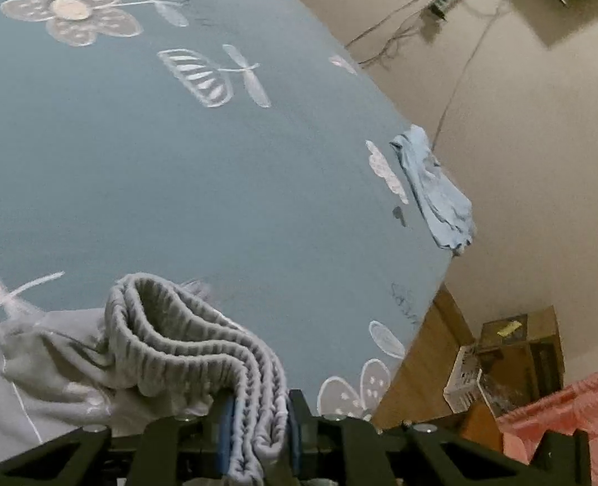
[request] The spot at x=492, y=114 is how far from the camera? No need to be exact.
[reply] Approx. 136cm.
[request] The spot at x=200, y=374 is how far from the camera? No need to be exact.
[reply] Approx. 14cm.
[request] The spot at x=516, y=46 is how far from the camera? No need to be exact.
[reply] Approx. 123cm.
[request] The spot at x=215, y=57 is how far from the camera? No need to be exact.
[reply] Approx. 53cm.
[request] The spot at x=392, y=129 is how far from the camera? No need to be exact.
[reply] Approx. 89cm.
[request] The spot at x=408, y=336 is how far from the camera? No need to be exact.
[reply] Approx. 55cm.
